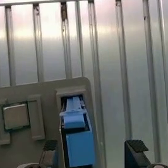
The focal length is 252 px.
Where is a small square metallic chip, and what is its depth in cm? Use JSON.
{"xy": [16, 116], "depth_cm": 33.9}
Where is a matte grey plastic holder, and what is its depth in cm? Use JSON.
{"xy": [21, 92], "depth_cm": 34.8}
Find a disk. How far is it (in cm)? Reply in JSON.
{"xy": [79, 142], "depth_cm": 19.9}
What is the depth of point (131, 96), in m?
0.36
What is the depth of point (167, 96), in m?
0.37
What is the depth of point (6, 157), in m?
0.34
